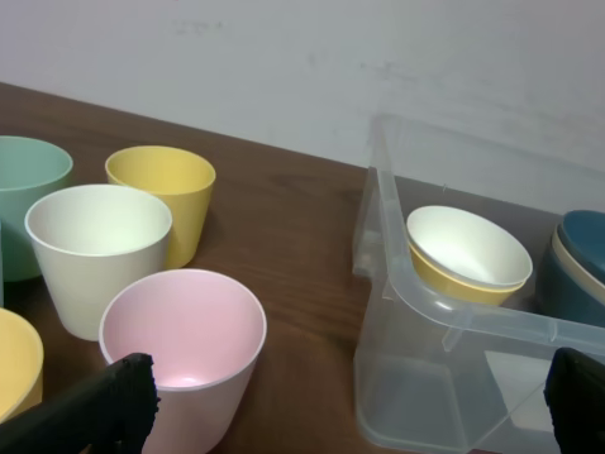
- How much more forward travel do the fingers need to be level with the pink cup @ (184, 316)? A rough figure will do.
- About 5 inches
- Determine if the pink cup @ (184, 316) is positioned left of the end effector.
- Yes
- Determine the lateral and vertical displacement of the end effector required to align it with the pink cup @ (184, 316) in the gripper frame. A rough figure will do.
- 4 inches to the left, 3 inches down
